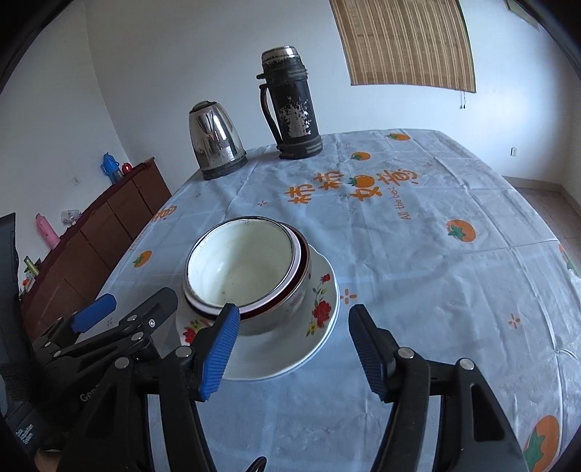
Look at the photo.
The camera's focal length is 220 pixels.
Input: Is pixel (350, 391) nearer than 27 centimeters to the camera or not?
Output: Yes
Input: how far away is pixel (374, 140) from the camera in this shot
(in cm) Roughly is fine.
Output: 61 centimeters
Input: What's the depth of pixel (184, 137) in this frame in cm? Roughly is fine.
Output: 183 centimeters
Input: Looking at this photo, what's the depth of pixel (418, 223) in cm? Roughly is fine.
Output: 30 centimeters
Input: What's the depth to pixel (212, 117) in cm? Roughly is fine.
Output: 54 centimeters
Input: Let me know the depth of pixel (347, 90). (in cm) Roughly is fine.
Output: 141 centimeters
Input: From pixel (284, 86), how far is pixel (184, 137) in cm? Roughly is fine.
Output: 188 centimeters
